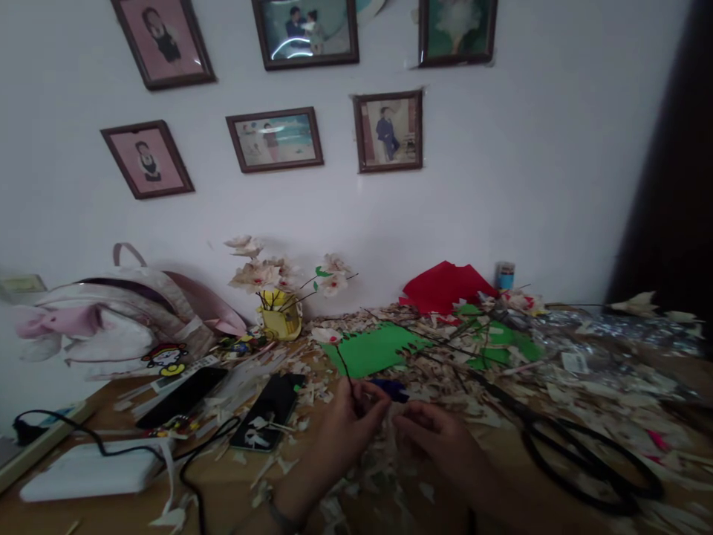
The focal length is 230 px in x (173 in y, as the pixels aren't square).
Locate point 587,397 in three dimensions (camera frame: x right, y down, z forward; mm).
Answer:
(365, 275, 401)

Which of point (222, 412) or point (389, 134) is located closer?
point (222, 412)

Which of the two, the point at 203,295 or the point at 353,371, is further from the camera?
the point at 203,295

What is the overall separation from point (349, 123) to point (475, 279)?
0.626 m

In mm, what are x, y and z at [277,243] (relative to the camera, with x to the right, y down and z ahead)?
(-221, -90, 633)

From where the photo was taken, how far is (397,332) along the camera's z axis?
1.905 feet

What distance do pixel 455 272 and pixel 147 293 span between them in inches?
31.28

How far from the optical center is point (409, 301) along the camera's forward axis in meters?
0.625

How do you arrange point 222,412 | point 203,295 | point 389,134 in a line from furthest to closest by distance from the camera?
point 203,295, point 389,134, point 222,412

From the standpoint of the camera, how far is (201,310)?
65.9cm

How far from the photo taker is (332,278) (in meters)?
0.544

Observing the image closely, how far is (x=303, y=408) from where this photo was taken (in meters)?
0.393

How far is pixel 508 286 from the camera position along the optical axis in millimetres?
678

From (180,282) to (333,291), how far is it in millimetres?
466

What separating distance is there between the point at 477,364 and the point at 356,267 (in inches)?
15.49

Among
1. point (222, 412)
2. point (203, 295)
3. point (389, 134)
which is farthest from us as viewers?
point (203, 295)

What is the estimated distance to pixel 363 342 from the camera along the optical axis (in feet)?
1.781

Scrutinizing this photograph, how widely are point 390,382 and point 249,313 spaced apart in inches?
20.07

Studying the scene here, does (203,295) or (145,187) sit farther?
(203,295)

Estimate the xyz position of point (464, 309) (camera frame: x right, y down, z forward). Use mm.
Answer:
(287, 149, 643)

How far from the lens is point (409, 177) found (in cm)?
58.9

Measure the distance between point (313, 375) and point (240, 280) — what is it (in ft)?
0.995

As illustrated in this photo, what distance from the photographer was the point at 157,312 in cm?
46.0
